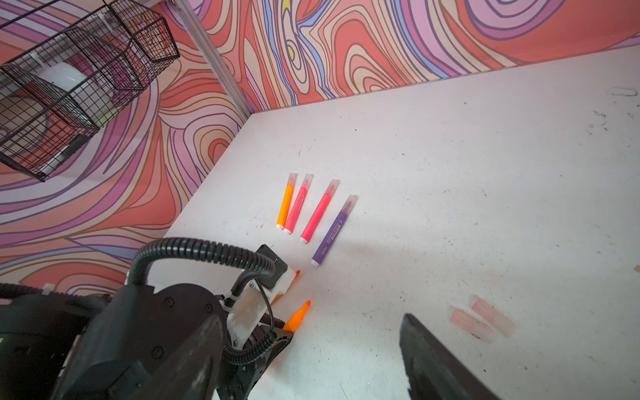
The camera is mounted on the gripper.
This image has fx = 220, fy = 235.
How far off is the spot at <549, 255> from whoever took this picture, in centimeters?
Approximately 26.0 cm.
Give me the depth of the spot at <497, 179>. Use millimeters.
Approximately 336 mm.
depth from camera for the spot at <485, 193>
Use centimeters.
Approximately 33.1 cm.
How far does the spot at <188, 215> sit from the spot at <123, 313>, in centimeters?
Approximately 52.4 cm.
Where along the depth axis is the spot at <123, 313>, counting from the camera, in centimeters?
Approximately 13.1 cm.
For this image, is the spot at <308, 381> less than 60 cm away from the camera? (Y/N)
Y.
